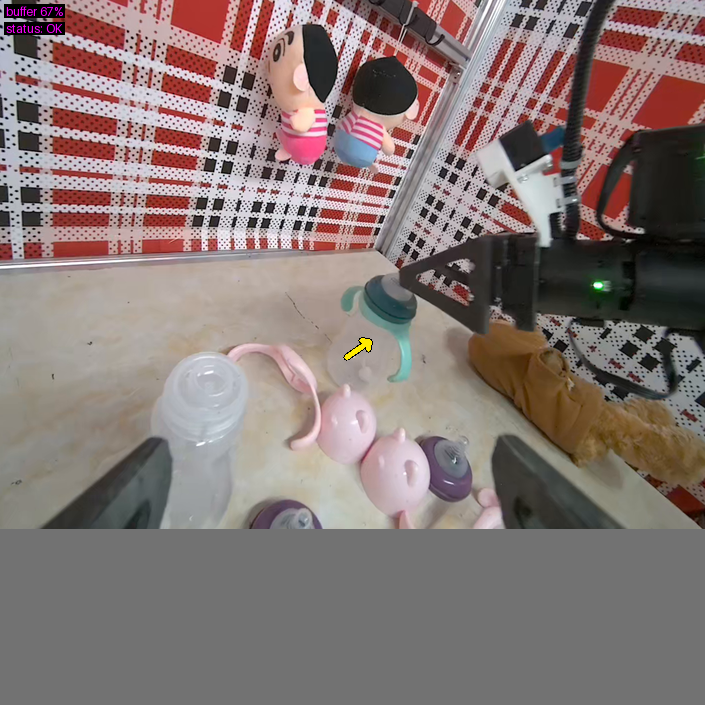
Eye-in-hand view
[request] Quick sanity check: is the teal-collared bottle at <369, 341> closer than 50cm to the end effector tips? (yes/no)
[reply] yes
